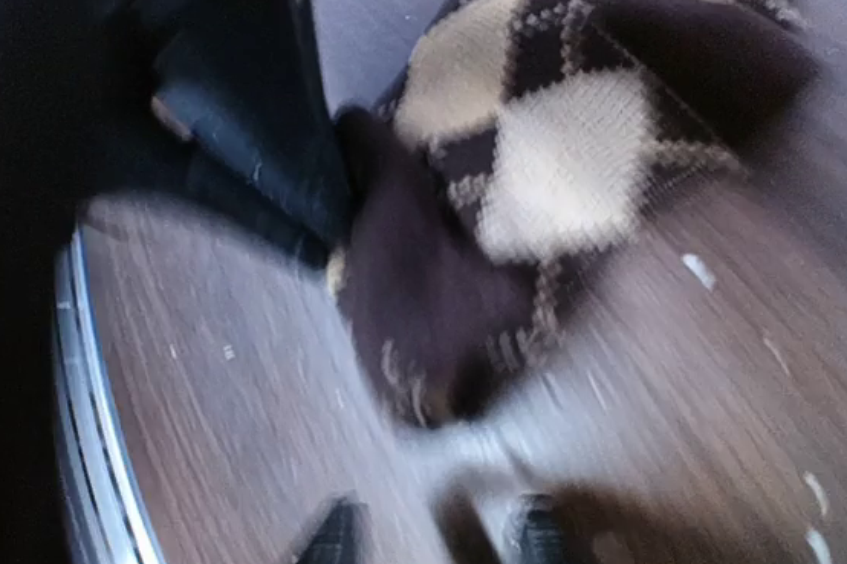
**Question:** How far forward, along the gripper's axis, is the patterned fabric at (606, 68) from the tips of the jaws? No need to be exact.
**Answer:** Still 5 centimetres.

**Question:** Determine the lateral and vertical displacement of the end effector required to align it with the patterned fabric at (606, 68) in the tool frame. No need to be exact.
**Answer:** Shift 4 centimetres right and 8 centimetres up.

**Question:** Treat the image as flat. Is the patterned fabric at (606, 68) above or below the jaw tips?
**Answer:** In the image, the patterned fabric at (606, 68) is above the jaw tips.

